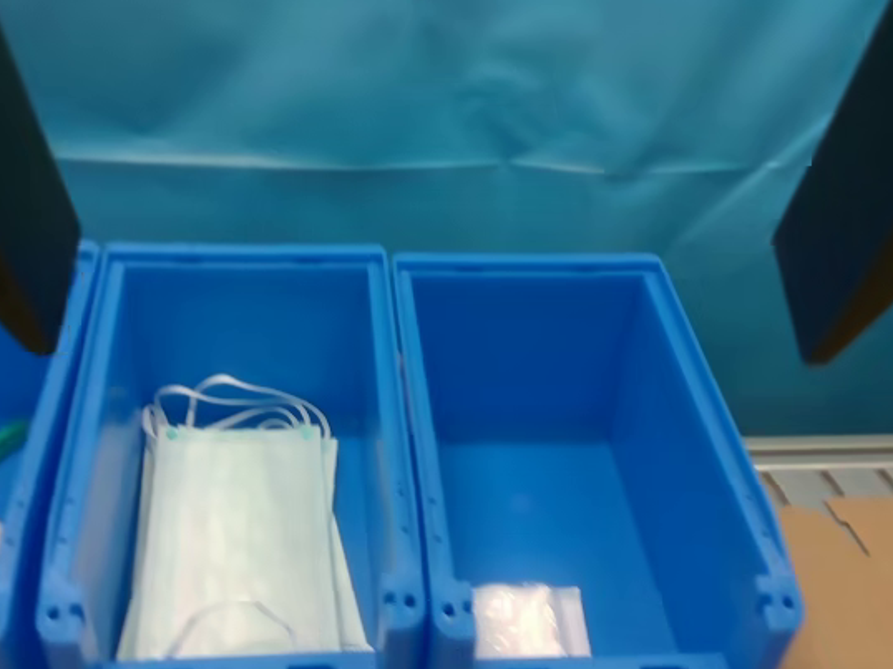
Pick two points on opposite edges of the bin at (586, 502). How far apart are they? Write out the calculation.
Real span ≈ 14.7 cm
Edge pixels: (425, 508), (760, 488)
Span in pixels = √((760 - 425)² + (508 - 488)²) = 336 px
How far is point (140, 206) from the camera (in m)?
0.69
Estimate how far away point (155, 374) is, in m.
0.59
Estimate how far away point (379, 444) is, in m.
0.49
